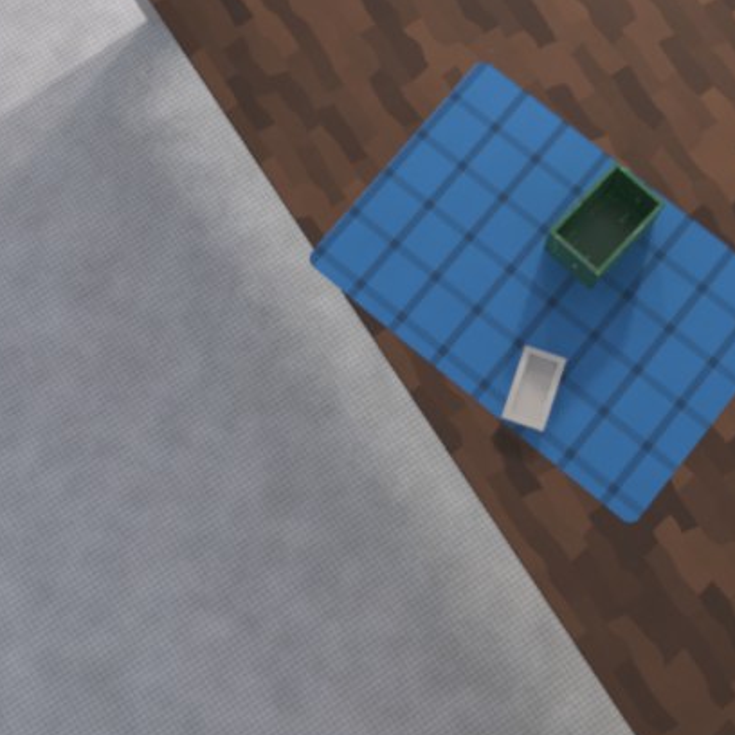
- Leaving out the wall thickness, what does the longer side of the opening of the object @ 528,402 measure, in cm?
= 6.3
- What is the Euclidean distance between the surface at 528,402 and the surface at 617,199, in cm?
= 23.3
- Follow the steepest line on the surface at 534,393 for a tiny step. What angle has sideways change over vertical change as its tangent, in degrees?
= 89
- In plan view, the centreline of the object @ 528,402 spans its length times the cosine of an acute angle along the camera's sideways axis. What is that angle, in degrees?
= 70
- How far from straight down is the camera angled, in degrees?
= 10
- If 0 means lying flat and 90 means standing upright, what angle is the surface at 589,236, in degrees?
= 0
